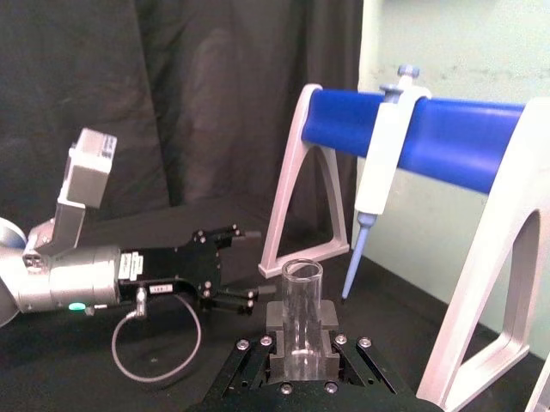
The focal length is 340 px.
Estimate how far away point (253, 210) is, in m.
0.747
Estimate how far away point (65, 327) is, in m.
0.416
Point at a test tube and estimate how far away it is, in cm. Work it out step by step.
Position in the image: (302, 274)
Edge pixels: (282, 319), (320, 319)
Size in the image = 320 - 282 = 38 px
Actual size ≈ 1.6 cm
Depth = focal length * actual size / size in the image = 340 * 1.6 / 38 = 14.3 cm
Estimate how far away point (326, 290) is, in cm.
49.2
